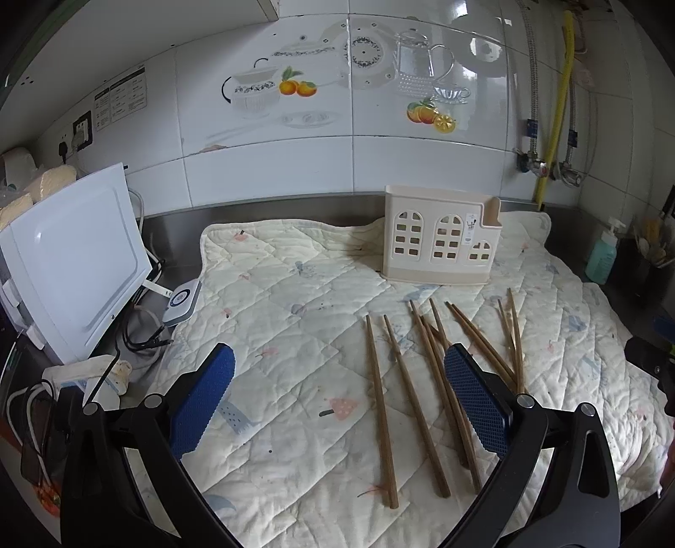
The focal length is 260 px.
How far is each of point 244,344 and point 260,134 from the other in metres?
0.353

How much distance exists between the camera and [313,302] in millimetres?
374

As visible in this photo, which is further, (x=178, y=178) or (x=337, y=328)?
(x=178, y=178)

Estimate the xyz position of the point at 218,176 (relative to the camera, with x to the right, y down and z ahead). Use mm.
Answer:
(-232, -184, 437)

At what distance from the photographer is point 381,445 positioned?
0.639ft

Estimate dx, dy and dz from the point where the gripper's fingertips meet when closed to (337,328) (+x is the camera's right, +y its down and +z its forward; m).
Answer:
(-0.002, 0.037, 0.199)

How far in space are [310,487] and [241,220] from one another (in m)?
0.442

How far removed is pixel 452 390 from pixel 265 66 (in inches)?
21.68

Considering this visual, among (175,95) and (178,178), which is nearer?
(175,95)

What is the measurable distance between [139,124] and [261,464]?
611 mm

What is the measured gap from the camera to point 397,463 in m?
0.178

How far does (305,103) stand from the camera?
1.245 ft

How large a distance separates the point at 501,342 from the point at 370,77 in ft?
1.531

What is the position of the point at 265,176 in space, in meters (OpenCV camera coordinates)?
(-0.138, -0.178, 0.447)

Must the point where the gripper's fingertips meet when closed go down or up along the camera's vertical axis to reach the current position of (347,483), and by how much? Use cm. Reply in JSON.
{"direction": "down", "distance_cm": 14.2}

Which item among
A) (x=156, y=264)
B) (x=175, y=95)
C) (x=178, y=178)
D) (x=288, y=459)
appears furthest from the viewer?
(x=156, y=264)

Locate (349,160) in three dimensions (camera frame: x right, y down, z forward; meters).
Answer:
(0.018, -0.203, 0.441)

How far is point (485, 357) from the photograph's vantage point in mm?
269

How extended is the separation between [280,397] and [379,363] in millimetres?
116

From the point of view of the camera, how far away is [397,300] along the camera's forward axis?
0.373 metres

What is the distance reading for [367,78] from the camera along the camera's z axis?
359mm

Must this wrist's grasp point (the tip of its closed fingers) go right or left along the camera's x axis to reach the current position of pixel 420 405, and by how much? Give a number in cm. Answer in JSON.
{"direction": "right", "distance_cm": 8.1}

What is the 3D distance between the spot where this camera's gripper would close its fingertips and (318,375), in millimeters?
157

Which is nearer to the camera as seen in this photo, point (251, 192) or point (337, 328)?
point (337, 328)

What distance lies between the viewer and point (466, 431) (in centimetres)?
19.3

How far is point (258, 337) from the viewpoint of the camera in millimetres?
314

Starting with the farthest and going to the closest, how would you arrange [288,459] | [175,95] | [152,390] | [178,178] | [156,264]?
1. [156,264]
2. [178,178]
3. [175,95]
4. [152,390]
5. [288,459]
